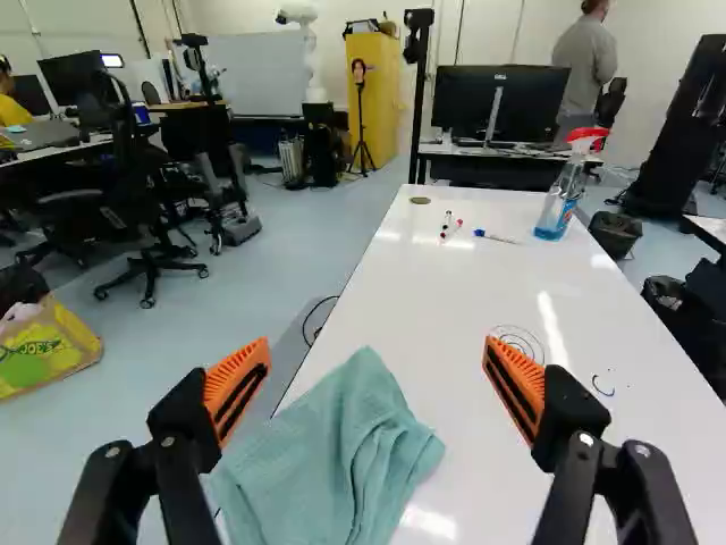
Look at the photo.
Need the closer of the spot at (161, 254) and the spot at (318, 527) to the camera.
The spot at (318, 527), by the look of it.
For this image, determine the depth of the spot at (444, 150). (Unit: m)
Looks like 1.78 m.
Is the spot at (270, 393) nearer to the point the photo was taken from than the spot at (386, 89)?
yes
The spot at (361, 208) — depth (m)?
About 3.03 m from the camera.
